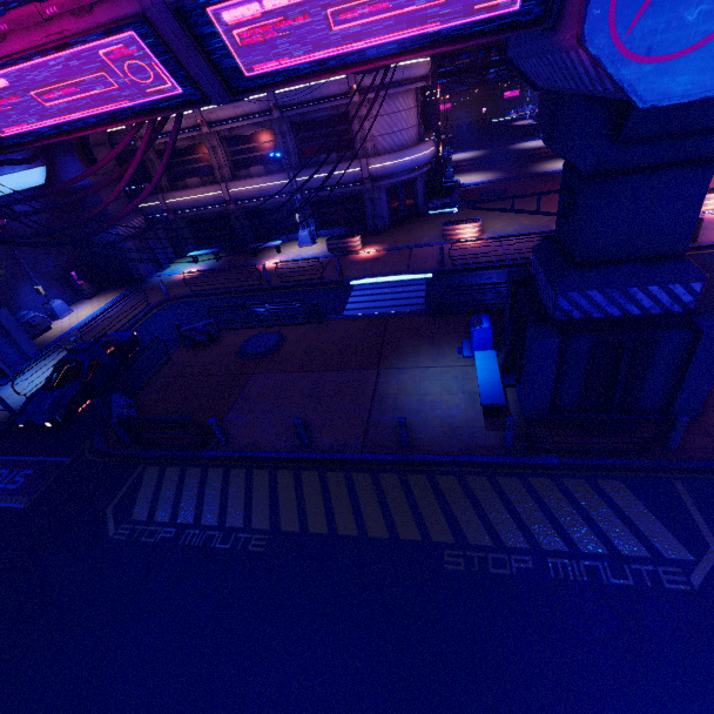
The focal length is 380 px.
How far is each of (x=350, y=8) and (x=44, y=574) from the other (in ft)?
43.7

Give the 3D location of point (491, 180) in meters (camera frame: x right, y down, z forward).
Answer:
(11.44, -15.05, 32.15)

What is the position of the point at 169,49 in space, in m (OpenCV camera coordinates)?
(-2.61, -4.28, 5.27)

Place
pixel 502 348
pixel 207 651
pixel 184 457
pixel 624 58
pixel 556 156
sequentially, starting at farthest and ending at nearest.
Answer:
1. pixel 556 156
2. pixel 502 348
3. pixel 184 457
4. pixel 207 651
5. pixel 624 58

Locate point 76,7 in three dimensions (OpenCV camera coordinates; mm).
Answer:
(-3425, -4270, 4633)

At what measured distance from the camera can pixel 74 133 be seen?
6799 mm

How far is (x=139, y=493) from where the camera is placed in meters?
10.9

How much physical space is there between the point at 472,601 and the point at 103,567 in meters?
8.69

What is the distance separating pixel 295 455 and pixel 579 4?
10356 millimetres

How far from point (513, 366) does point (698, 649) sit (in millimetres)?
7168

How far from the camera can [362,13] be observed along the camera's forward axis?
490cm

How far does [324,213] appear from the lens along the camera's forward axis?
26.8 metres

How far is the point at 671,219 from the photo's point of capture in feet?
25.2

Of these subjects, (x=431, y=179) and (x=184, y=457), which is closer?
(x=184, y=457)

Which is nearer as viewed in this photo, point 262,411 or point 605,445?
point 605,445

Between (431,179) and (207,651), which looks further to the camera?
(431,179)

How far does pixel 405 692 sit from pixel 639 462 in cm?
705

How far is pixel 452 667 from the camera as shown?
6458mm

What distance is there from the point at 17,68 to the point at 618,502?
530 inches

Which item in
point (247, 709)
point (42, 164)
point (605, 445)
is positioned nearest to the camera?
point (247, 709)

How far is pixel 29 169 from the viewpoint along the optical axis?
2221 centimetres

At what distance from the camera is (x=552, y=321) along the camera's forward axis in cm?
916

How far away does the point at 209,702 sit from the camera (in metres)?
6.65
